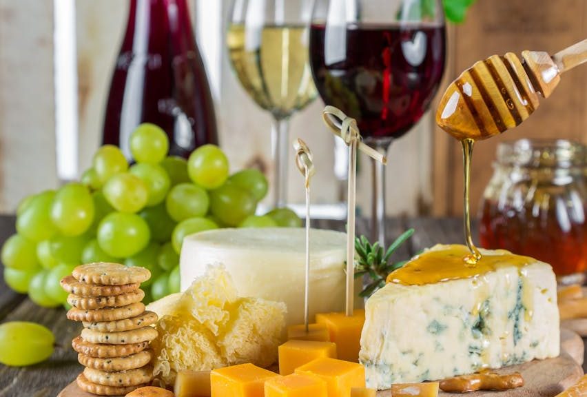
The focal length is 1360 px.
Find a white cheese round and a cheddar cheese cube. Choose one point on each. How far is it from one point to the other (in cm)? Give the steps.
White cheese round: pixel (273, 266), depth ~ 74.2 cm
Cheddar cheese cube: pixel (302, 353), depth ~ 66.8 cm
Difference across the image ~ 4.2 cm
Depth difference = 74.2 - 66.8 = 7.4 cm
Total distance = sqrt(difference across the image**2 + depth difference**2) = sqrt(4.2**2 + 7.4**2) = 8.5 cm
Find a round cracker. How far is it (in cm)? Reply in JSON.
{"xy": [94, 288], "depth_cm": 65.2}
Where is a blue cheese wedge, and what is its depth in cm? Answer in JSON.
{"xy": [459, 316], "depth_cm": 70.3}
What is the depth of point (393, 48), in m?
0.853
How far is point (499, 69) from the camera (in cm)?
66.7
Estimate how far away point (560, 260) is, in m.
0.907
